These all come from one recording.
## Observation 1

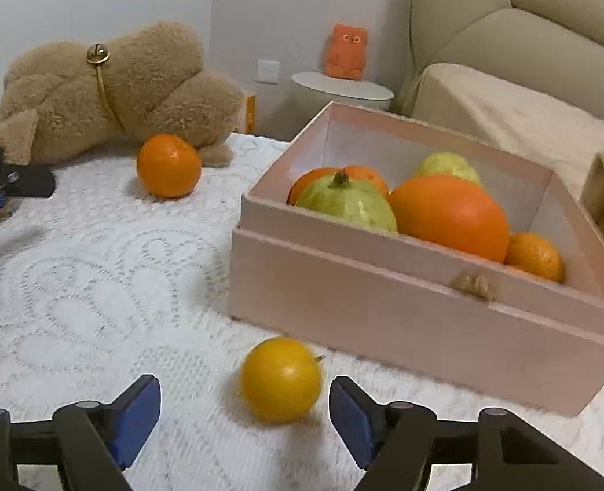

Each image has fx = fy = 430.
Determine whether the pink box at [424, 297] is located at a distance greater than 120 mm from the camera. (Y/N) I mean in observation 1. Y
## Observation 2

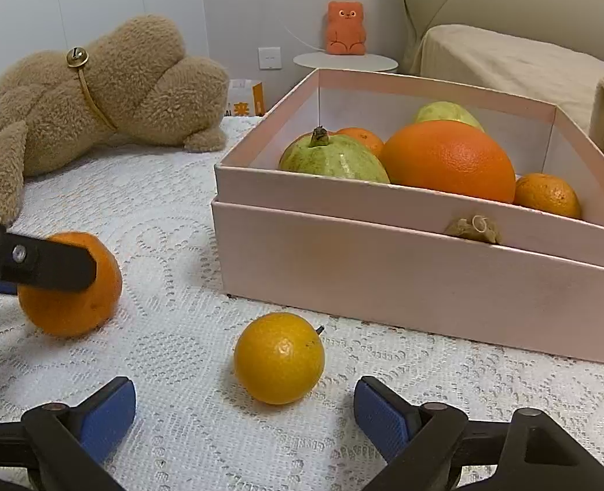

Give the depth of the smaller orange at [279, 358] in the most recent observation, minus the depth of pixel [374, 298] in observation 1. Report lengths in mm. -41 mm
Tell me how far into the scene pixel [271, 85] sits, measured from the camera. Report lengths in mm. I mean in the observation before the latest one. About 1585 mm
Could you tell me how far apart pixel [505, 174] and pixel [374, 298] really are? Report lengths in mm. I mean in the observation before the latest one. About 213 mm
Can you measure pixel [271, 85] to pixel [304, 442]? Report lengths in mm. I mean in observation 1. About 1591 mm
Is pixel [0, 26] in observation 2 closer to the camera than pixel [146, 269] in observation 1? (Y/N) N
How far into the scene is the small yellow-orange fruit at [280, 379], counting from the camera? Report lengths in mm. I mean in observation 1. About 151 mm
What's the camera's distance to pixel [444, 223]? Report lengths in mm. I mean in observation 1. About 221 mm
